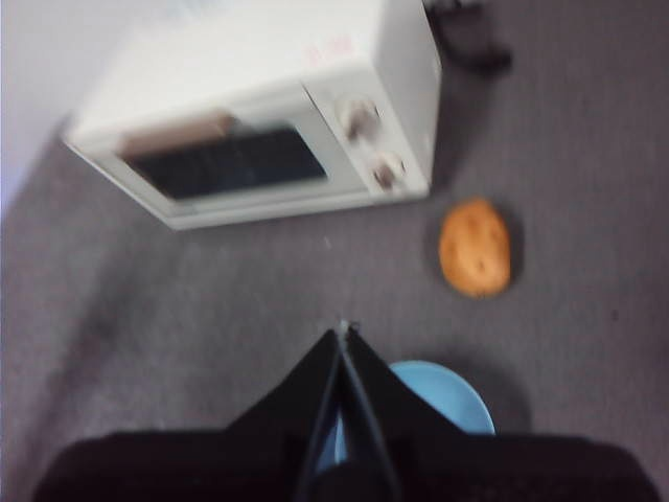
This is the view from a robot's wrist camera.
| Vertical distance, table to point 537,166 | 0.000 meters. |
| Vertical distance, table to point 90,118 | 0.201 meters. |
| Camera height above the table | 0.413 meters. |
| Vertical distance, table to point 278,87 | 0.197 meters. |
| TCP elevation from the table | 0.297 meters. |
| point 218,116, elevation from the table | 0.190 meters. |
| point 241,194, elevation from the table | 0.057 meters. |
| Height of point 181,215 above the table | 0.034 meters. |
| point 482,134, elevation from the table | 0.000 meters. |
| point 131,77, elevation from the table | 0.200 meters. |
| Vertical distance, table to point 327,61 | 0.203 meters. |
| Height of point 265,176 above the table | 0.084 meters. |
